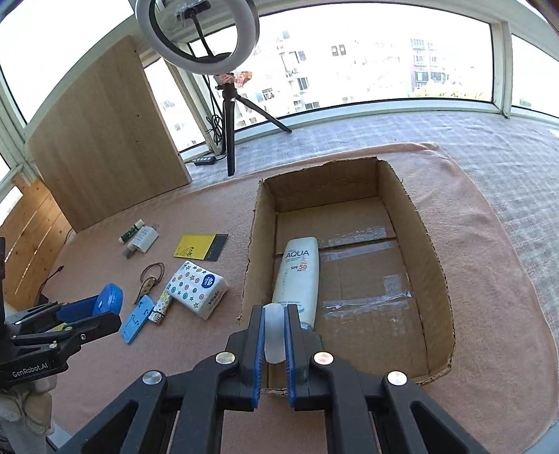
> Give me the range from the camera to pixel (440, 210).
In camera coordinates, pixel (440, 210) has a depth of 0.276 m.
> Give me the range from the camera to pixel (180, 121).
In camera coordinates, pixel (180, 121) has a depth of 0.580 m.
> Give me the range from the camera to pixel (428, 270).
In camera coordinates, pixel (428, 270) has a depth of 0.183 m.
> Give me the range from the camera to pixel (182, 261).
In camera coordinates, pixel (182, 261) has a depth of 0.352 m.
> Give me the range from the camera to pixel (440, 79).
In camera coordinates, pixel (440, 79) has a depth of 0.459 m.
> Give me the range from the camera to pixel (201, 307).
In camera coordinates, pixel (201, 307) has a depth of 0.253 m.
